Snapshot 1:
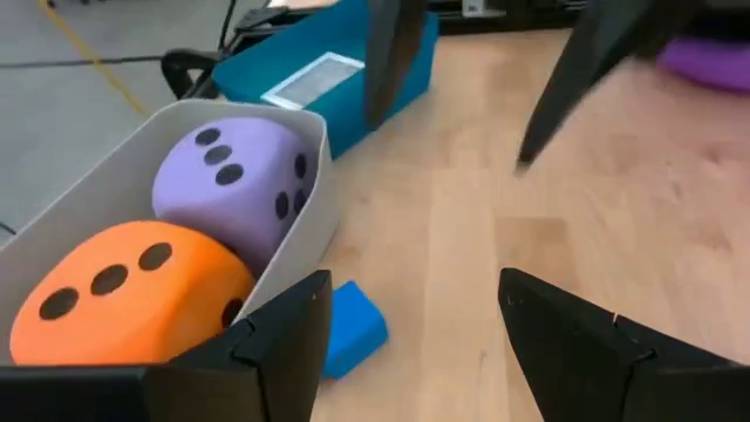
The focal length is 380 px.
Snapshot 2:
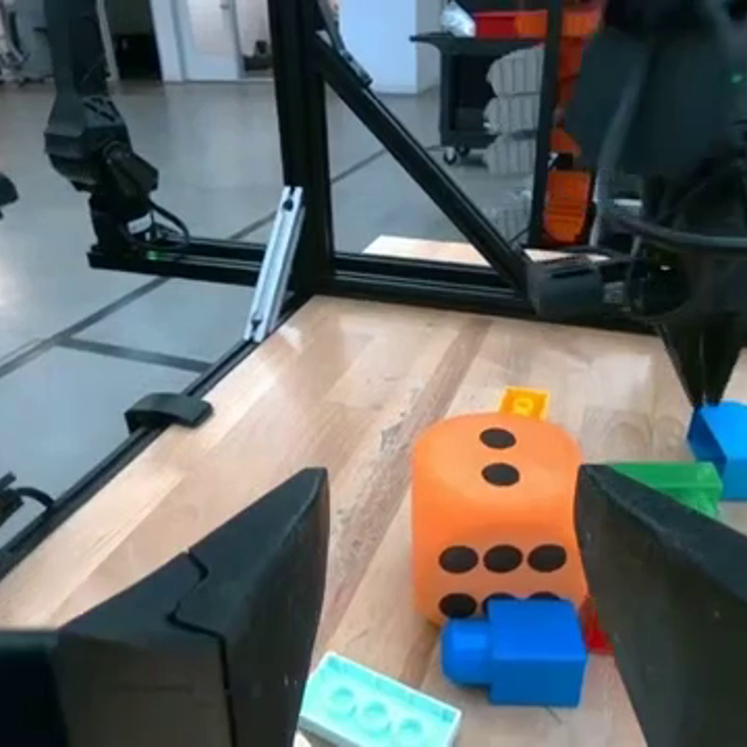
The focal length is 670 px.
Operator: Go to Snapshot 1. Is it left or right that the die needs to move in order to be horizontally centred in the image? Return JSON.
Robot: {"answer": "right"}
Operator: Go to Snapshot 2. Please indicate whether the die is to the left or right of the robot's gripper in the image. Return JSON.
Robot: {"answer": "right"}
